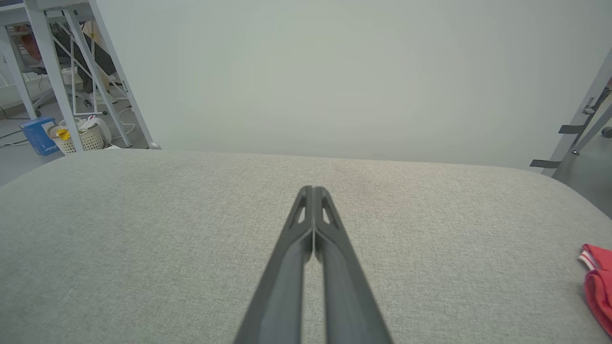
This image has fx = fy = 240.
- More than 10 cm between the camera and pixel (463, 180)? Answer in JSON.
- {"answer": true}
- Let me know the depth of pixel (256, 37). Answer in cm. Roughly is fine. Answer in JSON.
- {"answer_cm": 48}
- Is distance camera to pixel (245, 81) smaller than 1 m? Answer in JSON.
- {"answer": true}
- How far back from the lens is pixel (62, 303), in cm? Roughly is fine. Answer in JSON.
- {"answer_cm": 21}
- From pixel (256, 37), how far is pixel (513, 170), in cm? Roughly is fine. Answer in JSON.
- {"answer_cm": 54}
